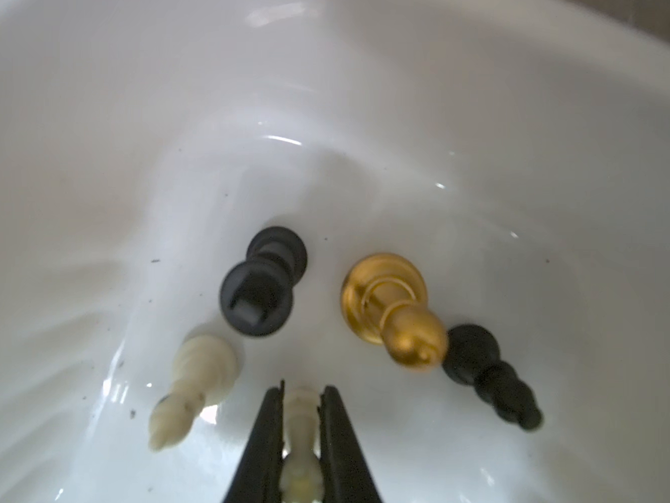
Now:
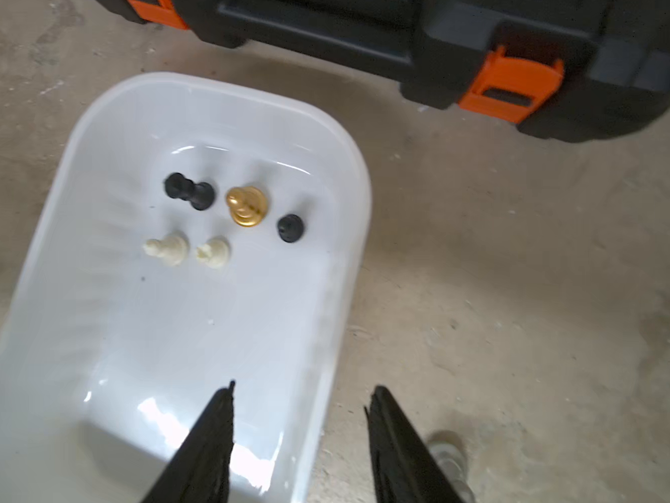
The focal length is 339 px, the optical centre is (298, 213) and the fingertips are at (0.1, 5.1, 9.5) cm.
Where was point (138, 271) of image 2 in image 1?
[119, 400]
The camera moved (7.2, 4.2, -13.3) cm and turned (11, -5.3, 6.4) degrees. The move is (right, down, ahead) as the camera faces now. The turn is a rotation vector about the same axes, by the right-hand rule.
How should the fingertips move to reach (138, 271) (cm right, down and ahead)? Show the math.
Same point in image 1: (119, 400)
Lens distortion: small
Without the rotation = (119, 400) rotated by (-11, 5.3, -6.4) degrees = (163, 505)
Disparity in y = 505 - 271 = 234 px
Pixels from centre = 505 - 213 = 292 px
Depth = (focal length · move down - pixels from centre · move ahead) / disparity = (339 · 4.2 - 292 · (-13.3)) / 234 = (1423.8 - (-3883.6)) / 234 = 5307.4 / 234 = 22.7 cm
Right of the camera ≈ -10.7 cm
Down from the camera ≈ 3.6 cm
From the fingertips = (right, down, depth) - fingertips = (-10.7, 3.6, 22.7) - (0.1, 5.1, 9.5) = (-10.8, -1.5, 13.2) cm
Would closing now pinch that exact spot? no
